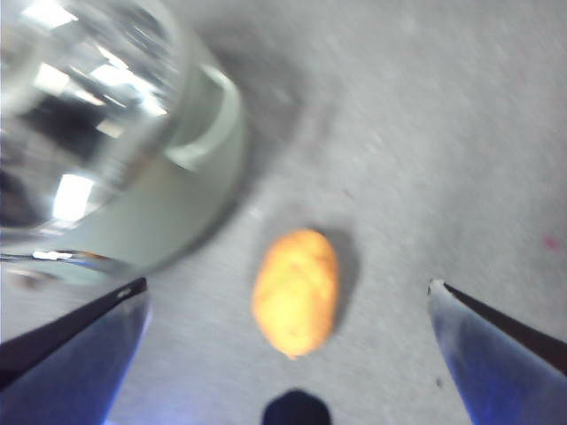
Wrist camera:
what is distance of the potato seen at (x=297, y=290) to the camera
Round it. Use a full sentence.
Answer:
Relative to the camera, the potato seen at (x=297, y=290) sits at a depth of 29 centimetres.
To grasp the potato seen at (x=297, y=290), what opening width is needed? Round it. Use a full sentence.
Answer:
Edge to edge, the potato seen at (x=297, y=290) spans 7 centimetres.
